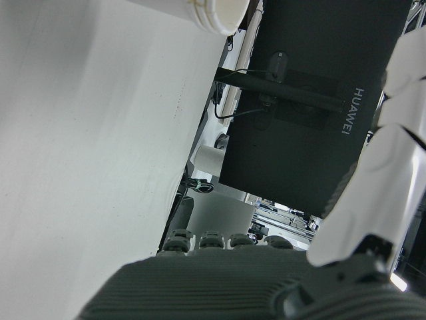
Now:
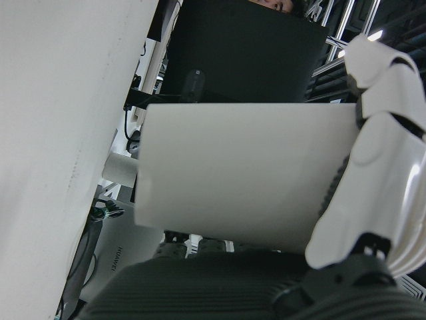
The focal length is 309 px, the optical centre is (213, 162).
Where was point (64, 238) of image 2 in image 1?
[167, 172]
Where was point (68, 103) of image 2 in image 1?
[179, 27]
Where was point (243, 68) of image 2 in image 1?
[324, 45]
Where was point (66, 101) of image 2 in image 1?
[178, 24]
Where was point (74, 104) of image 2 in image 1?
[183, 33]
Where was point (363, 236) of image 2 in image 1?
on the gripper
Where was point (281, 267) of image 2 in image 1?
on the gripper
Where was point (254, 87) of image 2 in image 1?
[337, 62]
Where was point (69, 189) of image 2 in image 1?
[174, 119]
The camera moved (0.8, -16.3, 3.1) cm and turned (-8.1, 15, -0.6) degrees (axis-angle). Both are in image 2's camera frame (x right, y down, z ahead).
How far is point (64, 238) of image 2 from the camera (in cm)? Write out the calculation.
Same point in image 1: (167, 172)
Lens distortion: small
Without the rotation = (167, 172) rotated by (8.1, -15, 0.6) degrees = (78, 126)
Parallax in y = 126 - 238 = -112 px
Pixels from centre = 126 - 162 = -36 px
Depth = (focal length · move down - pixels from centre · move ahead) / parallax = (309 · (-16.3) - (-36) · 3.1) / (-112) = (-5036.7 - (-111.6)) / (-112) = -4925.1 / (-112) = 44.0 cm
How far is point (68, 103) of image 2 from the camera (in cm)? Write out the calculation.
Same point in image 1: (179, 27)
Lens distortion: small
Without the rotation = (179, 27) rotated by (8.1, -15, 0.6) degrees = (88, -42)
Parallax in y = -42 - 103 = -145 px
Pixels from centre = -42 - 162 = -204 px
Depth = (focal length · move down - pixels from centre · move ahead) / parallax = (309 · (-16.3) - (-204) · 3.1) / (-145) = (-5036.7 - (-632.4)) / (-145) = -4404.3 / (-145) = 30.4 cm
